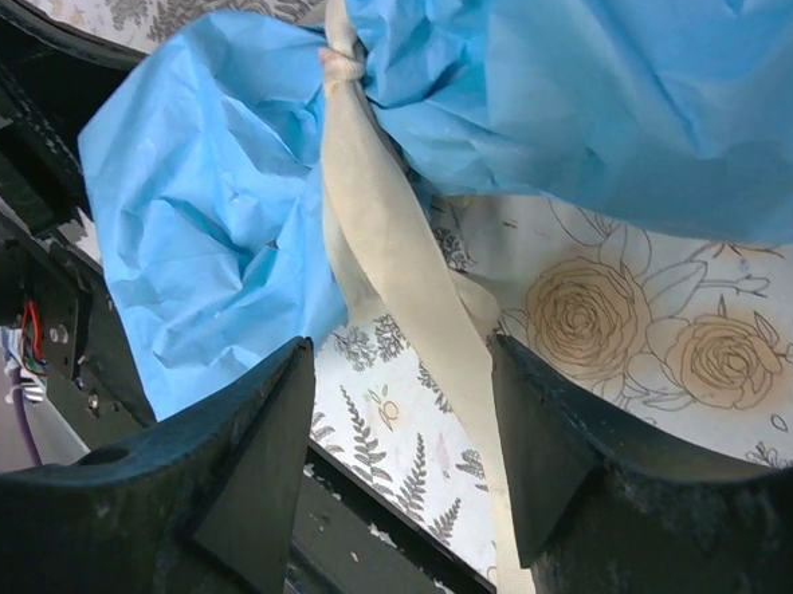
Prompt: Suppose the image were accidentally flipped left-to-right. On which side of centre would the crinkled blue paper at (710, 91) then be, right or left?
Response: Left

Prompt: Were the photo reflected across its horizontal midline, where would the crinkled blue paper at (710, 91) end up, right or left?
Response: Right

